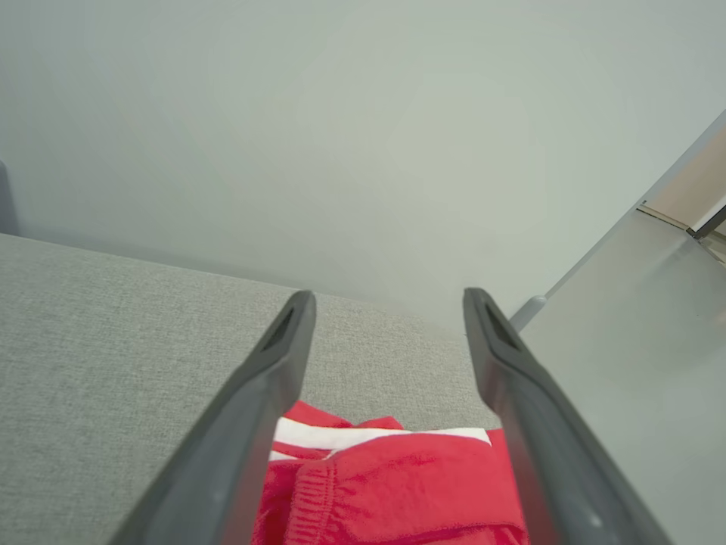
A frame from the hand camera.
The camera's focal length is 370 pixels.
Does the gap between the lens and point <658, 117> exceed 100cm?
Nope
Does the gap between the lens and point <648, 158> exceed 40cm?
Yep
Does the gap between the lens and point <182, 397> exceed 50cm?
Nope
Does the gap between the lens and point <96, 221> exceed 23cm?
Yep
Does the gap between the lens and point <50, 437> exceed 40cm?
Nope
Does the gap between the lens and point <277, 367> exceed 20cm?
Nope
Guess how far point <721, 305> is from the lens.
Somewhere near 213.4cm.
